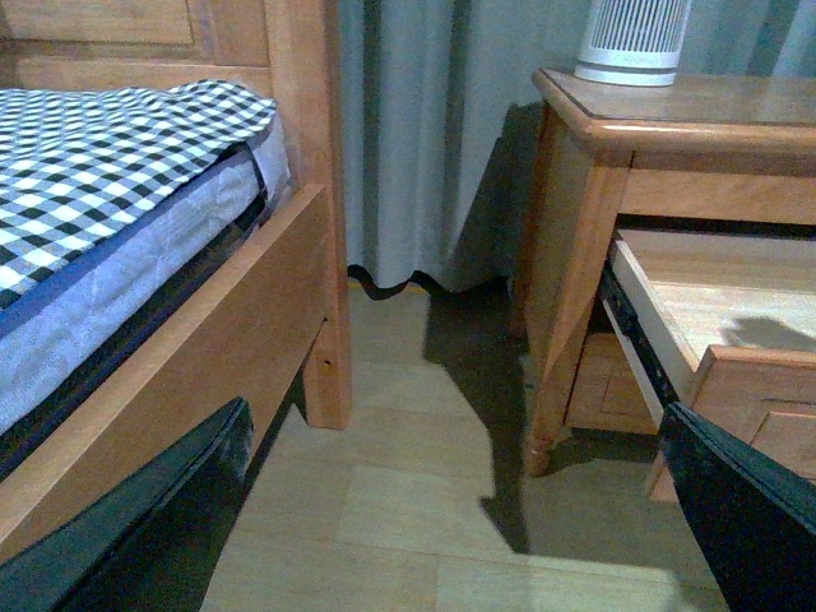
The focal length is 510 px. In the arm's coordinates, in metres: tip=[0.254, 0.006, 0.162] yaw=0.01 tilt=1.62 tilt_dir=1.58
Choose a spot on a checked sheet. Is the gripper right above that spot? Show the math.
Checked sheet: at (102, 153)
Going straight down, the gripper lands: below the picture
Error right in the picture ≈ -0.194 m
Error up in the picture ≈ 0.236 m
Picture right, in the arm's axes = (cos(yaw), sin(yaw)) = (cos(0.01), sin(0.01)) = (1.000, 0.010)
Picture up, in the arm's axes = (-sin(yaw), cos(yaw)) = (-0.010, 1.000)
Move = error right · picture right + error up · picture up = -0.194 · (1.000, 0.010) + 0.236 · (-0.010, 1.000) = (-0.196, 0.234) m
New position = tip + move = (0.254, 0.006) + (-0.196, 0.234) = (0.058, 0.240) m
Distance to move = √((-0.196)² + 0.234²) = 0.305 m
Lined up (within 0.02 m)? 0.305 ≥ 0.02, so no
